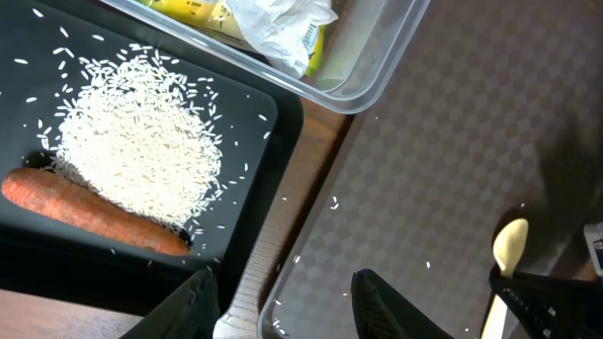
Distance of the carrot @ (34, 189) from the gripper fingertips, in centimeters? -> Around 19.4 centimeters, I'd say.
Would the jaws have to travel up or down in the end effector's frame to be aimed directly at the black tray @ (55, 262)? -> Move the gripper down.
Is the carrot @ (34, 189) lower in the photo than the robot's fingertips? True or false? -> False.
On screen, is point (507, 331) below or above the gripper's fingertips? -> Point (507, 331) appears below the gripper's fingertips in the frame.
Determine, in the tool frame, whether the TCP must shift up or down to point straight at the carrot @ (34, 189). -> You'd move down.
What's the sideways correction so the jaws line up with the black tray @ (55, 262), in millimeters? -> Something like 168 millimeters left.
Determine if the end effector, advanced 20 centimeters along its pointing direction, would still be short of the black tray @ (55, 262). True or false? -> False.
